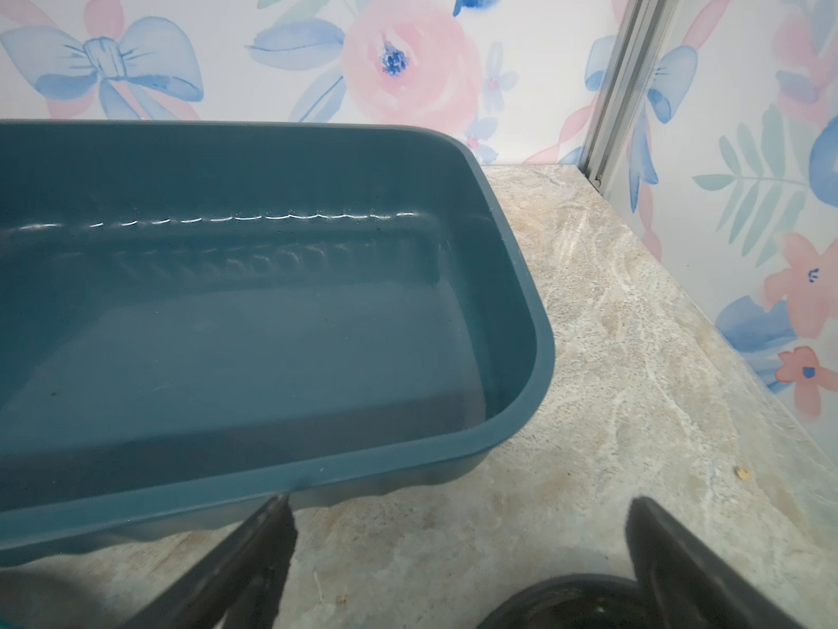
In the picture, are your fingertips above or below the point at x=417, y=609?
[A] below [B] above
[B]
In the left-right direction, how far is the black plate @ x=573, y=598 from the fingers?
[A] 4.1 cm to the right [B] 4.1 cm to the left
[A]
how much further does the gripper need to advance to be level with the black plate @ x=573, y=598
1.5 cm
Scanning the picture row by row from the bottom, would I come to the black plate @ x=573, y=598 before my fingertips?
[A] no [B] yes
[B]
